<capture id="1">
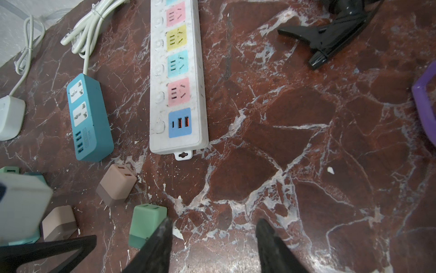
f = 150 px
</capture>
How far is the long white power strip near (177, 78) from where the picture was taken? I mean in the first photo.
0.218 metres.
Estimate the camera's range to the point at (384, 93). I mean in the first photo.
0.162 metres.
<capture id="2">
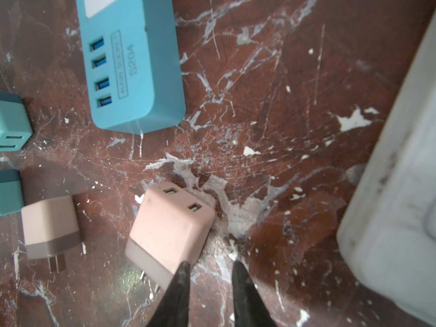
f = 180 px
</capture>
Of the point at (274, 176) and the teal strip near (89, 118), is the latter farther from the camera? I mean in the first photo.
Yes.
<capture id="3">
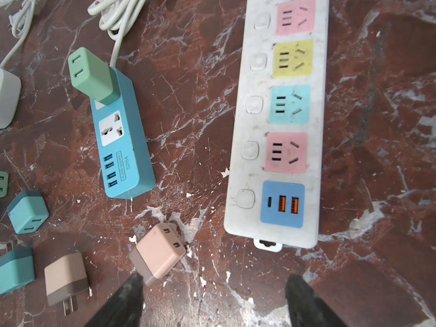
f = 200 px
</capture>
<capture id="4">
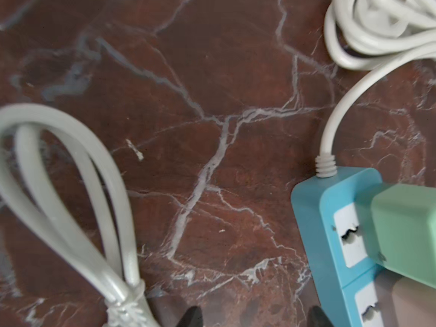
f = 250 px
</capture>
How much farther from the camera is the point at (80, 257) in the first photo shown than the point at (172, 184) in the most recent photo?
0.023 metres.
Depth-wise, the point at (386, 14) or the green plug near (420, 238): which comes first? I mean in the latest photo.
The green plug near (420, 238).
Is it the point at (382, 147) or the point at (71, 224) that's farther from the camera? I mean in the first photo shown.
The point at (71, 224).
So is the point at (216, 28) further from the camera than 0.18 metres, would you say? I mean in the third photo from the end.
No.
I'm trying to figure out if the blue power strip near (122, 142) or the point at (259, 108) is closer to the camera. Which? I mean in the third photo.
The point at (259, 108).
